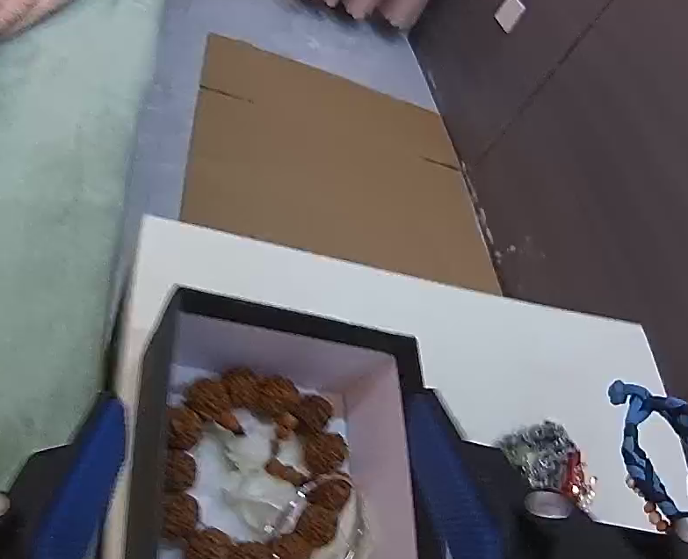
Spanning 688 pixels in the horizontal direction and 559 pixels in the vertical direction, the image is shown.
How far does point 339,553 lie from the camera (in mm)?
206

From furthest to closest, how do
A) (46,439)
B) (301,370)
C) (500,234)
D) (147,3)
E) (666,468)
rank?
(500,234)
(147,3)
(666,468)
(301,370)
(46,439)

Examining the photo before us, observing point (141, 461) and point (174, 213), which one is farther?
point (174, 213)

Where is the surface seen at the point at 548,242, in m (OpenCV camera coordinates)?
(0.426, -0.074, 1.065)

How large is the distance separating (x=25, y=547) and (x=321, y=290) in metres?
0.244

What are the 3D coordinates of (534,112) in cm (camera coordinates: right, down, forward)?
(44.8, -37.5, 115.3)

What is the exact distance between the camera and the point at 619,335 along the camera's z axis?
0.438 m

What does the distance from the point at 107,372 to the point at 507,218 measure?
3.572ft

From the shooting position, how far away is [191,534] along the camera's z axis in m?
0.179

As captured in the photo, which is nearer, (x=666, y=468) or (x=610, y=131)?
(x=666, y=468)

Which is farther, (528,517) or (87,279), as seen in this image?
(87,279)

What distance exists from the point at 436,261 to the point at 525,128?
0.392 m

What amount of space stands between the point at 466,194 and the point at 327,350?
3.825 ft

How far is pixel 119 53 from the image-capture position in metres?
0.352

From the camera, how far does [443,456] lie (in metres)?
0.100

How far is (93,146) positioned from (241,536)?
0.230m

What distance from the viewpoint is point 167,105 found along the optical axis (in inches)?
39.42

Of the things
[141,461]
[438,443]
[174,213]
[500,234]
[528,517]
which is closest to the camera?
[528,517]

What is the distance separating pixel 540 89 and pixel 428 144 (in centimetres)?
34.2

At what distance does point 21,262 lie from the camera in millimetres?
222

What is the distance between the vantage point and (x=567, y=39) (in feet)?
3.535

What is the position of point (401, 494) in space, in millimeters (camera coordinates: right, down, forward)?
(25, 87, 207)

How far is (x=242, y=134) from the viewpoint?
1054 millimetres
